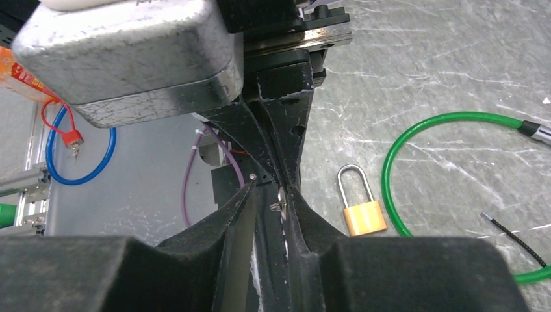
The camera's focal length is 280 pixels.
### In this picture, how far from the camera is point column 505, row 240 (centimetres)?
39.6

### Give the depth of point column 68, row 142 relative to the camera. [centimetres]
60.3

### how far is point column 82, row 181 from point column 19, row 97 in real life
[centimetres]
37.1

### Guess how far point column 492, row 17 is from the lens. [centimetres]
50.5

